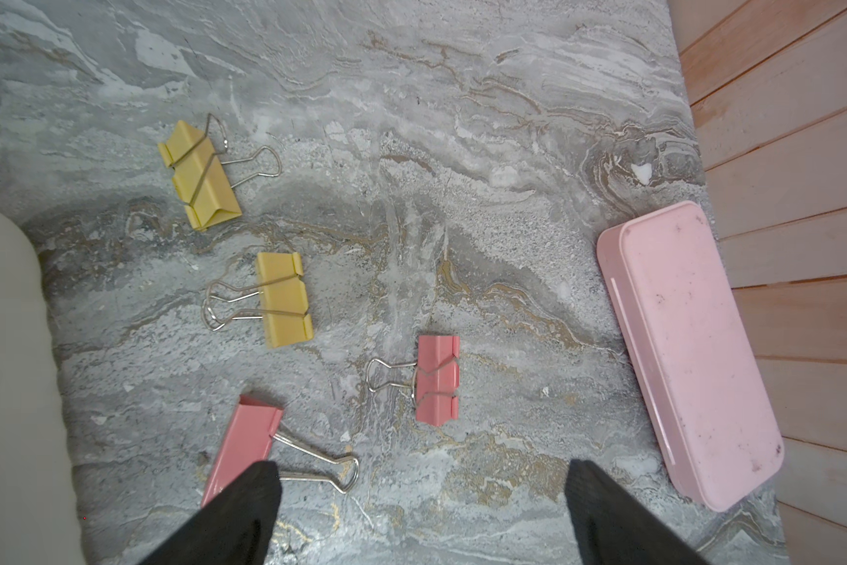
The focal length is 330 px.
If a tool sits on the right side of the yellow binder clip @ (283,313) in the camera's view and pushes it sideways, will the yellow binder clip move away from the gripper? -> Yes.
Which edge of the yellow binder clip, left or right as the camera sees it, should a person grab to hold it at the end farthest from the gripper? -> Left.
